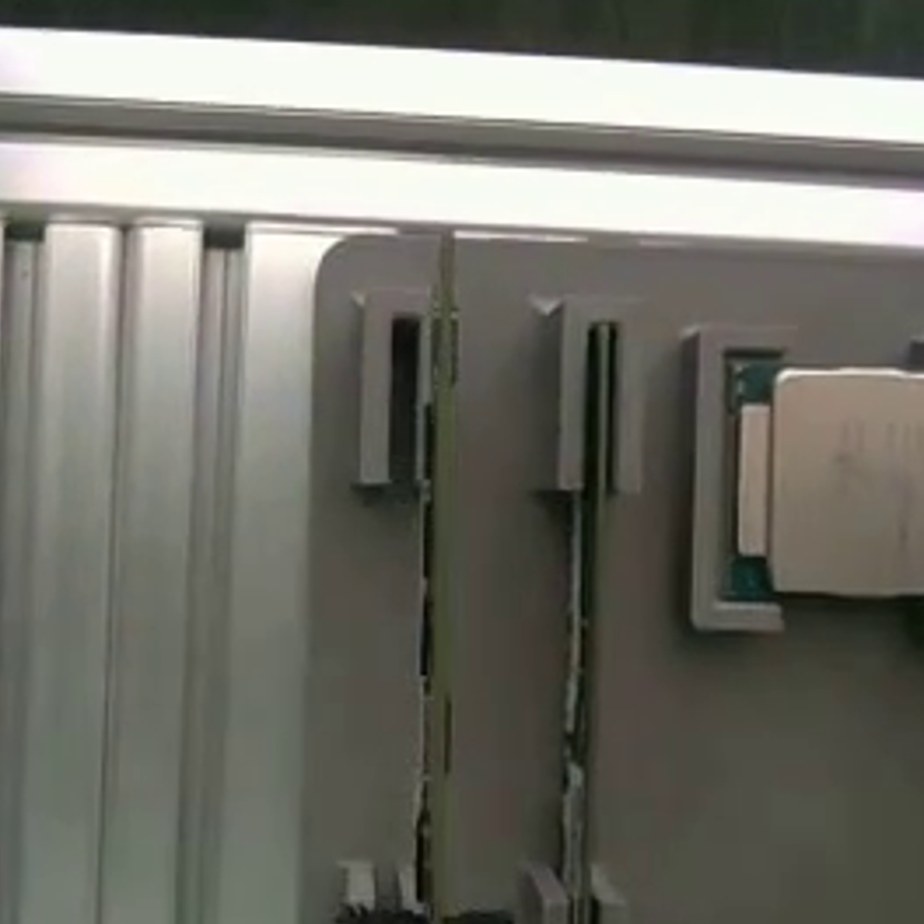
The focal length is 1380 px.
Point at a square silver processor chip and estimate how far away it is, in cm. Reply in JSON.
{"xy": [862, 439], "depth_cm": 26.2}
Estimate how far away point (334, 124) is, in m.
0.280
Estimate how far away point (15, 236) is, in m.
0.279
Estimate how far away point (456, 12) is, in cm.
113.2
